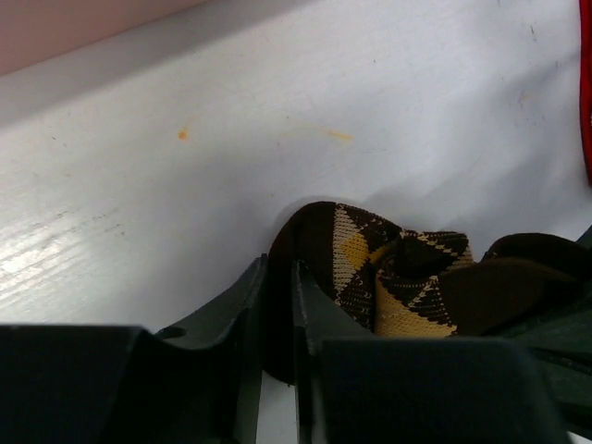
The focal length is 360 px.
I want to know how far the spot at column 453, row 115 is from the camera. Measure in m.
0.20
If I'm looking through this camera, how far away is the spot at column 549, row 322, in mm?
125
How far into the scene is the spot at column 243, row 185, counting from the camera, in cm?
15
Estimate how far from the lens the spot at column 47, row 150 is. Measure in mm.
123
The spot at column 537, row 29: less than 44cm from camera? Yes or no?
Yes
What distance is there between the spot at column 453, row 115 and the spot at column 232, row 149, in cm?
13
